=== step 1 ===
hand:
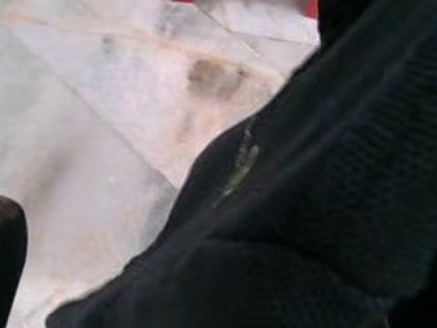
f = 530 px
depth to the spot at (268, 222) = 62 mm.
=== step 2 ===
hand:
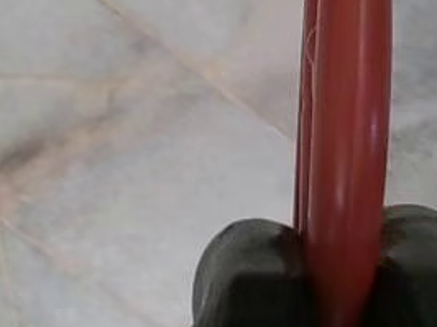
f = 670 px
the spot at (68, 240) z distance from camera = 661 mm.
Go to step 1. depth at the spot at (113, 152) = 844 mm.
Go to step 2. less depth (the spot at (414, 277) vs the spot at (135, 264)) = The spot at (414, 277).
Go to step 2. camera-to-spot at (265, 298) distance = 67 mm.
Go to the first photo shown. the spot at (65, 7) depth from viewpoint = 944 mm.
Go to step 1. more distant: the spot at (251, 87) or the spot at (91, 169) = The spot at (251, 87).
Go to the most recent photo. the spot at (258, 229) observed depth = 85 mm.
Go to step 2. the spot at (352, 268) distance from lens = 72 mm.
